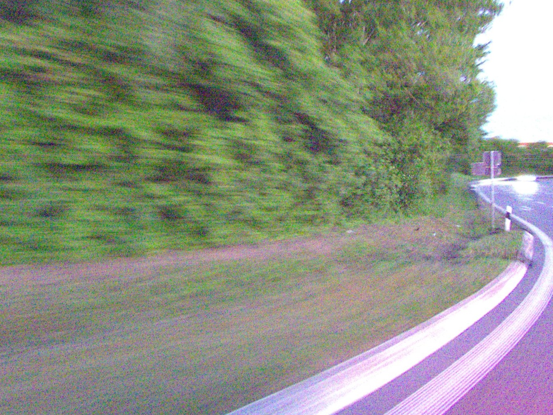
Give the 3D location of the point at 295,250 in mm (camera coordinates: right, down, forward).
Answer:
(407, 862, 8642)

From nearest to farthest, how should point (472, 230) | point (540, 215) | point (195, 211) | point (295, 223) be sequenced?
point (195, 211), point (295, 223), point (472, 230), point (540, 215)

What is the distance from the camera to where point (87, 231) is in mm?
6318

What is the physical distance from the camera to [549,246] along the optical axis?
11.3 metres

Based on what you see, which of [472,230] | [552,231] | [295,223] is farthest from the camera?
[472,230]

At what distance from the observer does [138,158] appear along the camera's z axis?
6327mm

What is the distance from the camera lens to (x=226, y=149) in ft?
24.6

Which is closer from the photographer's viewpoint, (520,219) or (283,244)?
(283,244)

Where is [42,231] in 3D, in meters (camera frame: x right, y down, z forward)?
(-3.36, 0.33, 5.86)

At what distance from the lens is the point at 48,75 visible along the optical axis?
5.13m

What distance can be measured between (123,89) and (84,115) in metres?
0.95

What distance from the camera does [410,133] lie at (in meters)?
15.9

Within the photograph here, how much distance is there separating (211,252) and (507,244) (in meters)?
7.68

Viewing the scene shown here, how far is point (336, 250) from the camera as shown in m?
9.18

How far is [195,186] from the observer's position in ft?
23.2

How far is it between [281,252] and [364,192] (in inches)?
219

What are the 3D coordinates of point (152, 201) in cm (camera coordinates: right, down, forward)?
(-210, -10, 690)

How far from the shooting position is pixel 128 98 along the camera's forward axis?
703 centimetres

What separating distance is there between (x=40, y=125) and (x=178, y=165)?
7.41ft

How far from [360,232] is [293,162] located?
108 inches

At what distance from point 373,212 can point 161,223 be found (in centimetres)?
841

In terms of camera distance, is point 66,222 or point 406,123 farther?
point 406,123

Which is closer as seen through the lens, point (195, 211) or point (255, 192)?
point (195, 211)
